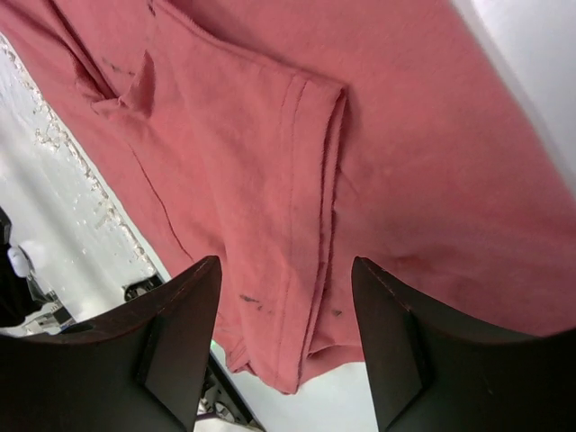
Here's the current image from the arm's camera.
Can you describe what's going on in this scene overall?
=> A piece of red fabric, partly folded over itself with stitched seams showing, lies across a white surface. Two black gripper fingers reach in from the bottom of the view, above the fabric. Some dark objects are partly visible at the left and along the bottom.
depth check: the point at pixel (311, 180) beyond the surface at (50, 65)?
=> no
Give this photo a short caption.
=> Red fabric beneath a black gripper
